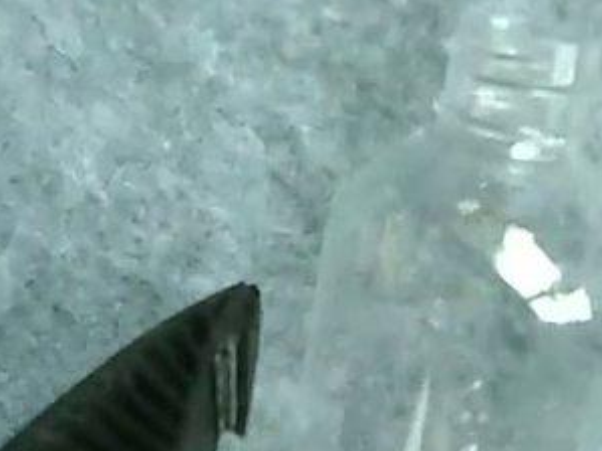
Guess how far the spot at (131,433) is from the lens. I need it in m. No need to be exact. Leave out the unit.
0.10
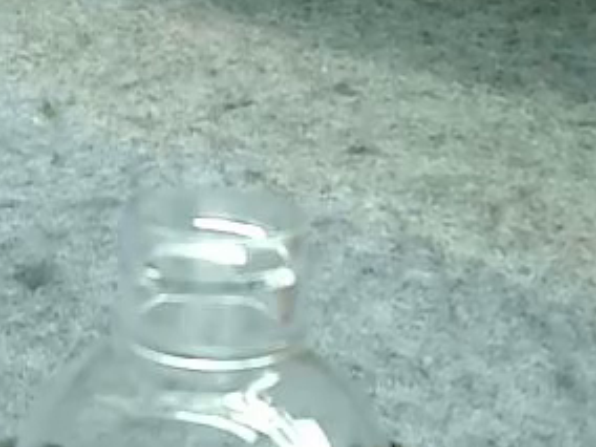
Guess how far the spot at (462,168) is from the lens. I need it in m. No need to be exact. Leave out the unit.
0.28
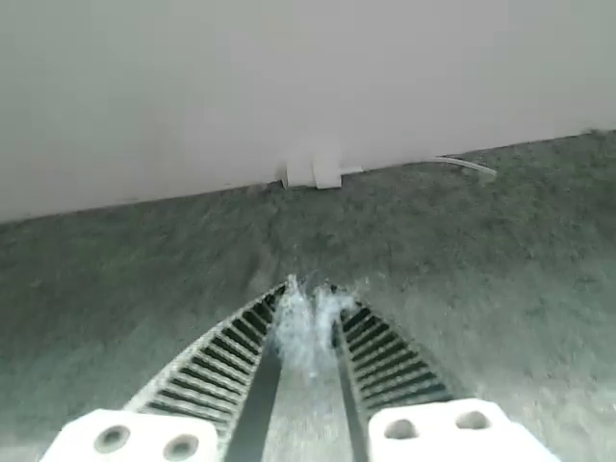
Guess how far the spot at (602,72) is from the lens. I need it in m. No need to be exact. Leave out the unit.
0.28
